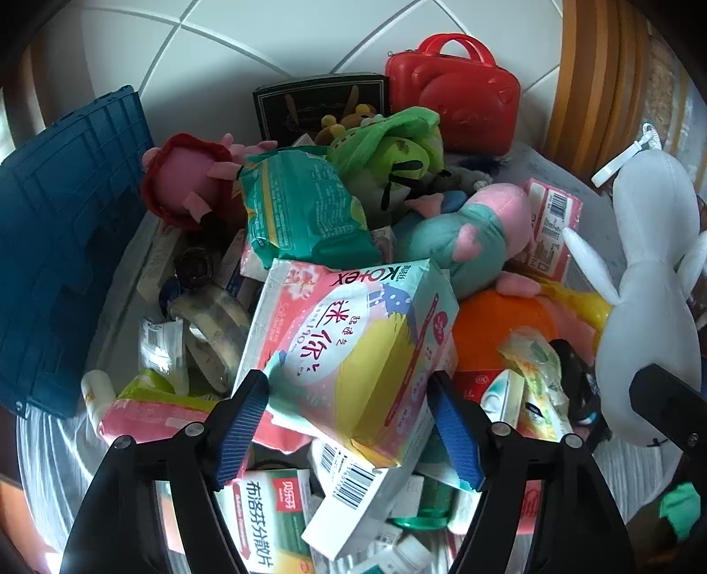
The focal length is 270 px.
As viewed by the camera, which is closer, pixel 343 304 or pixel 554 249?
pixel 343 304

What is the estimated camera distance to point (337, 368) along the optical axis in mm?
97

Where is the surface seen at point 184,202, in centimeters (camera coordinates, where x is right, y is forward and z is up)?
(-17.8, 24.3, 10.8)

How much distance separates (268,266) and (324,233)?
0.05m

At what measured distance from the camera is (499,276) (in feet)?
0.69

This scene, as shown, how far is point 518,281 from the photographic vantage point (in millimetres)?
199

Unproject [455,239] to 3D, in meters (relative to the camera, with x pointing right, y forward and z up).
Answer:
(0.074, 0.175, 0.043)

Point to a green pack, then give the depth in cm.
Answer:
(300, 212), 17.4 cm

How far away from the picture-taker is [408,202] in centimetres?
28.4

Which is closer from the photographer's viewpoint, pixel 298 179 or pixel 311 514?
pixel 311 514

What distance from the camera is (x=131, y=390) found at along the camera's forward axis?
17.3 cm

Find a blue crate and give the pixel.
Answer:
(66, 247)

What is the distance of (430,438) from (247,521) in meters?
0.14

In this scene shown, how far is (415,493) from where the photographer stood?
142 millimetres

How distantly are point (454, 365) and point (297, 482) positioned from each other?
5.07 inches

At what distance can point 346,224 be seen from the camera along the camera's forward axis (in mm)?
189

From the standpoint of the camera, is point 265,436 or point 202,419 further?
point 202,419

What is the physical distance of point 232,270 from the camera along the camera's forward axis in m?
0.24

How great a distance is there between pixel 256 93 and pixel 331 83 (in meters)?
0.15
